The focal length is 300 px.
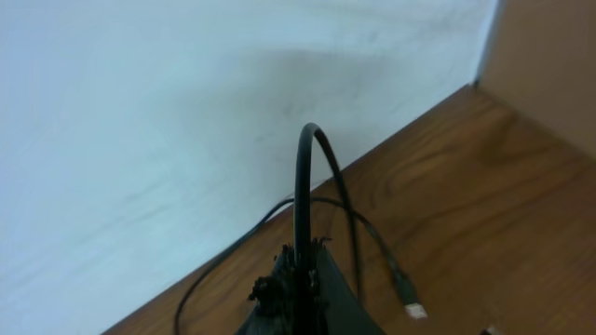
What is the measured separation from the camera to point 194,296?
34.0 centimetres

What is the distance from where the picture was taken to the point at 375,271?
30.9 centimetres

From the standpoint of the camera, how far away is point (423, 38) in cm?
29.3

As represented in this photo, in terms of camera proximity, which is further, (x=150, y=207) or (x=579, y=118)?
(x=579, y=118)

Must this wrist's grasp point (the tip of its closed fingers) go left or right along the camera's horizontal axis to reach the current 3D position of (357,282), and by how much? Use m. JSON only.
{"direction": "right", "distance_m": 0.063}

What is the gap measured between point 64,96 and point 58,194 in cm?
7.7

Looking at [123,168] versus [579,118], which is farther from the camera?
[579,118]

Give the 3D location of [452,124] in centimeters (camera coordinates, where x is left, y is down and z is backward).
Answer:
(-19.6, -5.2, -37.5)

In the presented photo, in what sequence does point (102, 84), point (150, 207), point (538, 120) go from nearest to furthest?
1. point (102, 84)
2. point (150, 207)
3. point (538, 120)

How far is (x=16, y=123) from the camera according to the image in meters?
0.160

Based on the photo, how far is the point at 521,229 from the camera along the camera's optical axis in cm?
29.5

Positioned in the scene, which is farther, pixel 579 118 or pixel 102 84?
pixel 579 118

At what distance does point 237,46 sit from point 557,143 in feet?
1.170

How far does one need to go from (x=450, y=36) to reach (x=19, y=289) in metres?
0.454

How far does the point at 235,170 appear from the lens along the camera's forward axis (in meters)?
0.280

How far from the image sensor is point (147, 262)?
11.96 inches

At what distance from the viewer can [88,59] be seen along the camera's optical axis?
158mm

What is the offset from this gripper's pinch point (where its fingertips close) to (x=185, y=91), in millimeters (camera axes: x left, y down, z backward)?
(72, -84, -105)

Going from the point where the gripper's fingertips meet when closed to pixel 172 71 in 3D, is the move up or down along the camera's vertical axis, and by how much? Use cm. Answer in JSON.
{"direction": "up", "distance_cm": 9.3}

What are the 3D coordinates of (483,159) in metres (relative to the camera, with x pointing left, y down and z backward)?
(-0.215, -0.007, -0.342)

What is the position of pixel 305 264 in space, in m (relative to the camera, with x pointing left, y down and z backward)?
(-0.003, 0.027, -0.083)

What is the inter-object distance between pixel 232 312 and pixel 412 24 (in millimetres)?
336

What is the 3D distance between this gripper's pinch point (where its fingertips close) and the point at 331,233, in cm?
25.2

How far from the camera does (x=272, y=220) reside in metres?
0.367

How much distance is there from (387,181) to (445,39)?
6.46 inches

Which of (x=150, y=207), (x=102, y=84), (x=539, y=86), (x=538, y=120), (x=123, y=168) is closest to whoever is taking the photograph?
(x=102, y=84)

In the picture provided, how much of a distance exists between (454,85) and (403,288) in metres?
0.262
